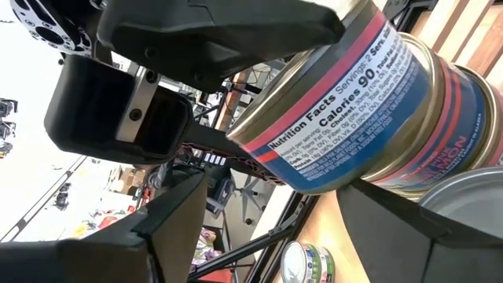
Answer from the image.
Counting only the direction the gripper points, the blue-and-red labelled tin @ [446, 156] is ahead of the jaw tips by 0.9 cm.
